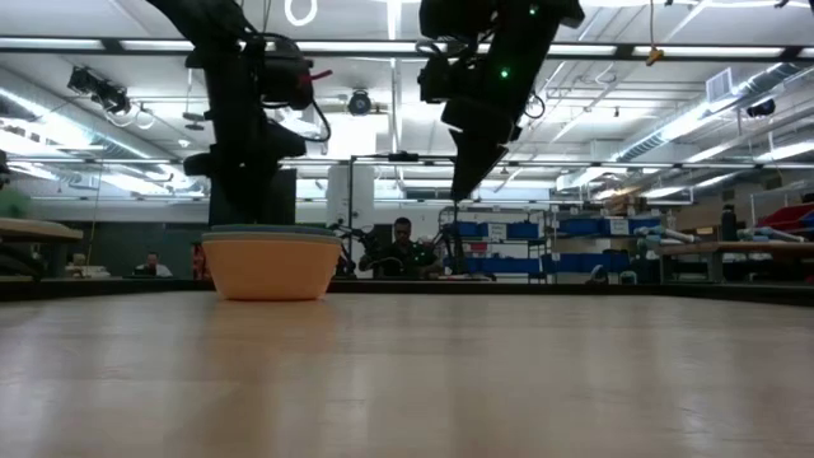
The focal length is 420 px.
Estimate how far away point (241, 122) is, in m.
0.516
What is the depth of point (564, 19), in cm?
40.1
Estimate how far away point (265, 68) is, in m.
0.538
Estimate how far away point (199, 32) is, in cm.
50.9
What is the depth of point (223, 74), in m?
0.507
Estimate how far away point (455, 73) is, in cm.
41.1
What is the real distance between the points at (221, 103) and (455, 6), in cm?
30.2
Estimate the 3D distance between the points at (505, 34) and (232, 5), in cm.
33.9
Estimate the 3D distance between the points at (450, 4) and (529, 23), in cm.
7.7
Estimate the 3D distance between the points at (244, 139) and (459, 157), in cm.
27.6
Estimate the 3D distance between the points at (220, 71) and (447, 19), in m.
0.284
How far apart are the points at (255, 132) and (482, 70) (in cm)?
29.5
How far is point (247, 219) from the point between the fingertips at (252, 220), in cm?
1.2
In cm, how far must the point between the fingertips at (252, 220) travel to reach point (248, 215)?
1.5
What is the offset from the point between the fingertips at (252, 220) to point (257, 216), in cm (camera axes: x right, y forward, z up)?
1.2, -1.4, 0.5
